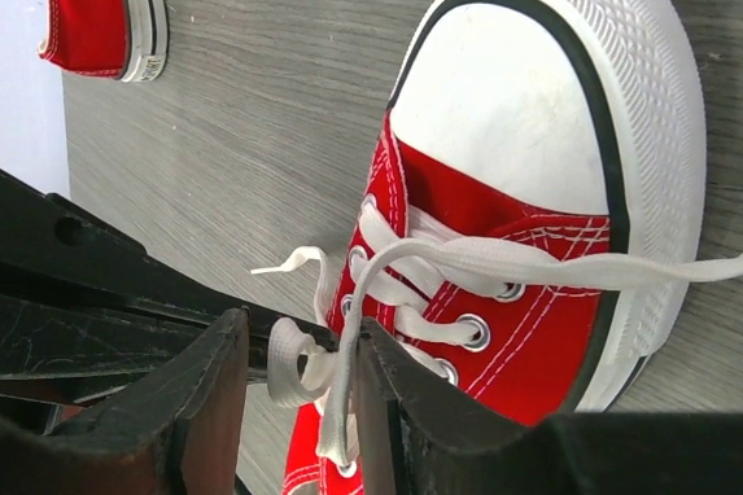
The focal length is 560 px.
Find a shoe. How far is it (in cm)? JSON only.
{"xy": [105, 42], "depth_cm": 33.1}
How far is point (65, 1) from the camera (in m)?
0.315
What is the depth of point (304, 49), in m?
0.248
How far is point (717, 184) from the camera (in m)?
0.133
